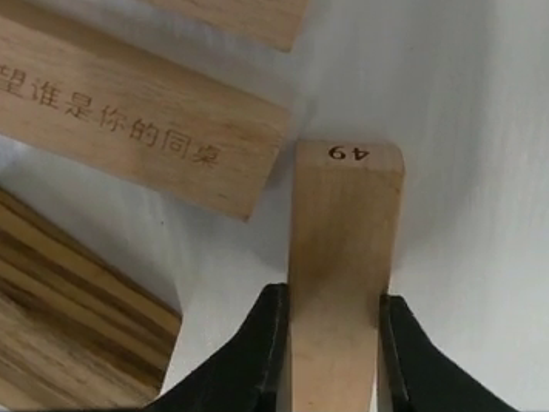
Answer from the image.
To measure how far the dark-grained wood block located at 2,301 is from the gripper, holding the tape's zero end at the dark-grained wood block located at 2,301, which way would the tape run as seen from the camera, right or left?
a) left b) right
b
Tap the dark-grained wood block located at 2,301 on its right side, camera view. Does the dark-grained wood block located at 2,301 end up farther or closer, relative to the lettered block located at 349,184?
a) farther b) closer
a
